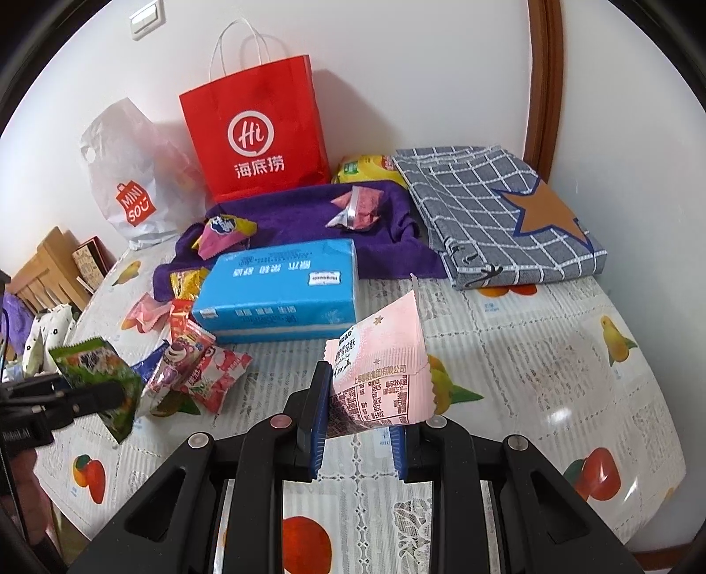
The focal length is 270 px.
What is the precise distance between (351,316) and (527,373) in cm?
16.6

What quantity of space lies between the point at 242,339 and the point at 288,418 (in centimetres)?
19.7

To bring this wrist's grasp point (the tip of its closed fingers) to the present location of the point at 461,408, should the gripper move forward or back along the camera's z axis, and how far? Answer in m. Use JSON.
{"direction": "forward", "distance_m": 0.062}

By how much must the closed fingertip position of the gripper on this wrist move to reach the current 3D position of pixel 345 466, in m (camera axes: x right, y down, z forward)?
(-0.011, 0.081, 0.039)

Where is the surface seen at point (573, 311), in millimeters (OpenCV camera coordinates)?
(248, 13, 243)

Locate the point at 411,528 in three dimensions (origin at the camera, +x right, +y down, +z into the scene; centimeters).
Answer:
(3.5, 15.3, 13.3)

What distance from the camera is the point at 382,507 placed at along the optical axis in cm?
14.6

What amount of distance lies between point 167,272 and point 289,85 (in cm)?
32.3

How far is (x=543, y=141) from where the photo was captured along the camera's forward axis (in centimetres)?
41.8

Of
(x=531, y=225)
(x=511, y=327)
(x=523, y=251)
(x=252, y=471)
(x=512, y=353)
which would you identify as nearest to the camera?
(x=252, y=471)

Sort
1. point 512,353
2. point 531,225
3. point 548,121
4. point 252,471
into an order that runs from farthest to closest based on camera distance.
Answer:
point 548,121, point 531,225, point 512,353, point 252,471

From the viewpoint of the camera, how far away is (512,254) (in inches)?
10.87

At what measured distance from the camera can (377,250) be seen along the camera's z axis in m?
0.29

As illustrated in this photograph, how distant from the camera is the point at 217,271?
9.87 inches

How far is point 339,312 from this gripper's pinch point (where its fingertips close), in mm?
99

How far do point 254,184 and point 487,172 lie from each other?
1.375ft

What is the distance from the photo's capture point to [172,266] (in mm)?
310

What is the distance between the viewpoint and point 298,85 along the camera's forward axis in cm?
30.4

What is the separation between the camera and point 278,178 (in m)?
0.43

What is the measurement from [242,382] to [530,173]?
539mm

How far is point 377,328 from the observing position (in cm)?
9.7

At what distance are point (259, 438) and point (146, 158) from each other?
0.52m

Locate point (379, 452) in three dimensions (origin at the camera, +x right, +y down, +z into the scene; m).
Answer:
(0.014, 0.109, 0.174)

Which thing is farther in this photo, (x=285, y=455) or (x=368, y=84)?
(x=368, y=84)

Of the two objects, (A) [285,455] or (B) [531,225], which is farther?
(B) [531,225]

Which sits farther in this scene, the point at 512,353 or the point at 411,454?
the point at 512,353

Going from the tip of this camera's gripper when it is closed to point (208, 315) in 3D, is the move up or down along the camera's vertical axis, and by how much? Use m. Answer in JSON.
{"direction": "up", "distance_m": 0.022}
